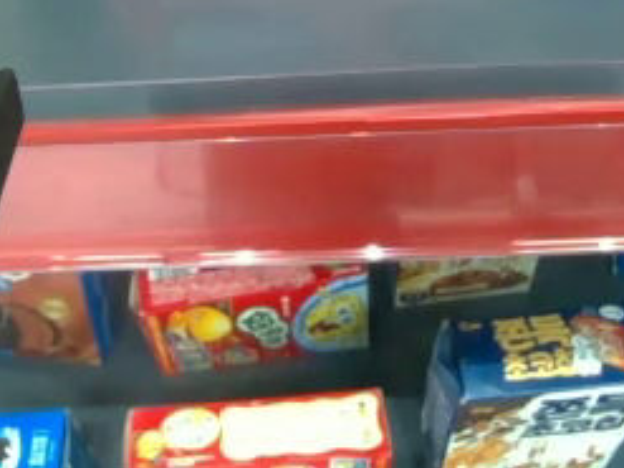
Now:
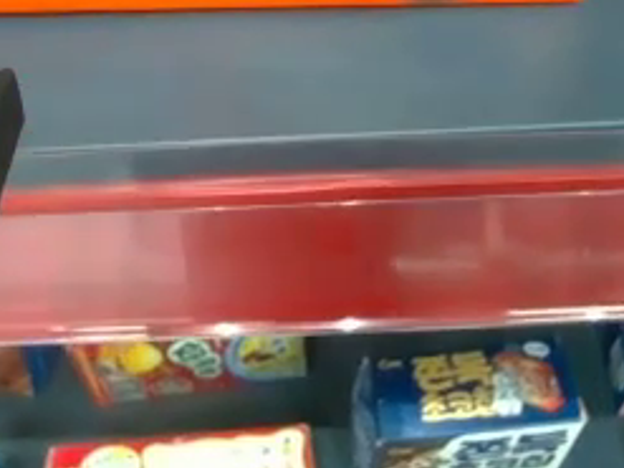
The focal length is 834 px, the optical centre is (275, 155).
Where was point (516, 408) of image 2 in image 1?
[596, 368]
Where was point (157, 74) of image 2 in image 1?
[327, 13]
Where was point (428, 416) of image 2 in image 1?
[510, 375]
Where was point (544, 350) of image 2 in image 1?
[620, 313]
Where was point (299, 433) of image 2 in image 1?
[373, 397]
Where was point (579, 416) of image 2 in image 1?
out of view
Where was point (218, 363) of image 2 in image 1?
[285, 332]
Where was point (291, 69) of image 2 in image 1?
[454, 9]
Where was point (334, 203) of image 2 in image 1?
[514, 130]
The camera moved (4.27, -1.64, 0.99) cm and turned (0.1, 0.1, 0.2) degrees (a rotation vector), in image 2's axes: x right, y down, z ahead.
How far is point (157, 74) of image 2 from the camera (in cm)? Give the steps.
In image 1: (327, 13)
Lens distortion: small
With the camera's turn undone = (327, 13) rotated by (-0.1, -0.1, -0.2) degrees = (325, 14)
Shift in x = 325 - 157 = 168 px
Pixels from centre = 325 - 275 = 50 px
Depth = (focal length * move right - pixels from centre * move ahead) / shift = (834 * 4.27 - 50 * 0.99) / 168 = (3561.18 - 49.5) / 168 = 3511.68 / 168 = 20.9 cm
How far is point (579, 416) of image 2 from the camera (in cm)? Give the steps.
In image 1: out of view, so can't triangulate
Estimated depth ≈ 39.9 cm
